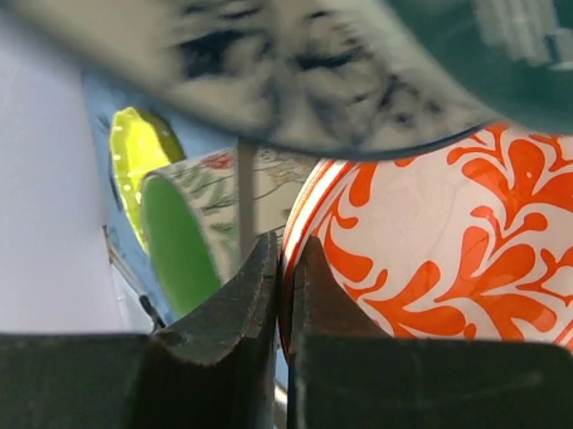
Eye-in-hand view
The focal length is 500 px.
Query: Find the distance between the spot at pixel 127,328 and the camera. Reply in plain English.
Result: That's 92.9 cm.
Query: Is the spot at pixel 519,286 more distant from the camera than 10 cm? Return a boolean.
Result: True
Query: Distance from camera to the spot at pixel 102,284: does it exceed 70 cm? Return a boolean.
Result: True
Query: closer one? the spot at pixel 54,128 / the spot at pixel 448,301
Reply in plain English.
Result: That's the spot at pixel 448,301.
